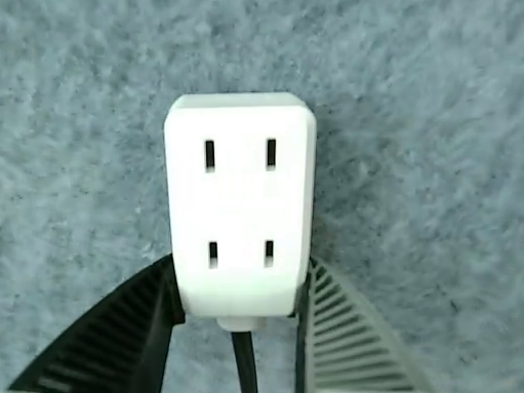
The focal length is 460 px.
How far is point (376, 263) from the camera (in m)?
0.15
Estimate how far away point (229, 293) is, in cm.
11.5
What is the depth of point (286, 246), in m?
0.11
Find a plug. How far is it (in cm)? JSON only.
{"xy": [240, 148], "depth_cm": 10.0}
